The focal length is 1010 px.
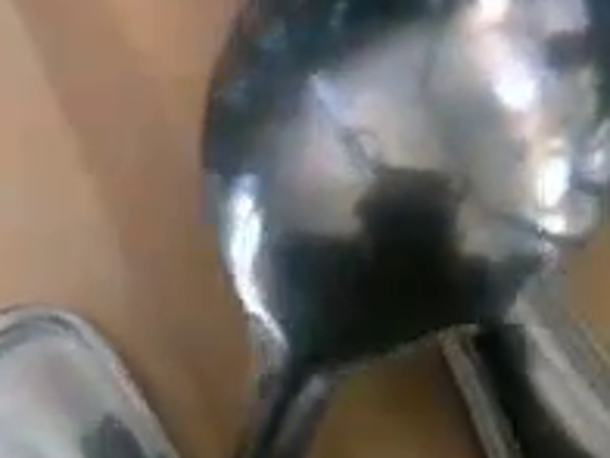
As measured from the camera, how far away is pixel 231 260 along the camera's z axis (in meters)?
0.093

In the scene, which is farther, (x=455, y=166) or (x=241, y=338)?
(x=241, y=338)

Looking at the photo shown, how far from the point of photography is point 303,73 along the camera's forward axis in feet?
0.295

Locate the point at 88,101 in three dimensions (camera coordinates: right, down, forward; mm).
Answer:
(-25, -15, 117)

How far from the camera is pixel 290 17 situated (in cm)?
9.3

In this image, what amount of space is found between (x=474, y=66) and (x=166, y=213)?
41mm

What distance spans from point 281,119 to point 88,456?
1.80 inches

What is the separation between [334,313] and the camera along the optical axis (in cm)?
8.9

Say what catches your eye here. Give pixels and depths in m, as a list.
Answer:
- shiny silver metal spoon (431, 88): 0.087 m

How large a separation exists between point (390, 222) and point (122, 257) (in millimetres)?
39

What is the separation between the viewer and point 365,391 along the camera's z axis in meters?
0.107

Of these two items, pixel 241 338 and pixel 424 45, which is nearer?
pixel 424 45

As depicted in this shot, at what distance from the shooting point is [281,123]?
9.0cm

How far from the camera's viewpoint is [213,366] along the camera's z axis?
4.42 inches

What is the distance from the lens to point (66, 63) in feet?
0.385

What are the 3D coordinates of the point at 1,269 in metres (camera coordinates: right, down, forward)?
(-0.036, 0.005, 0.115)
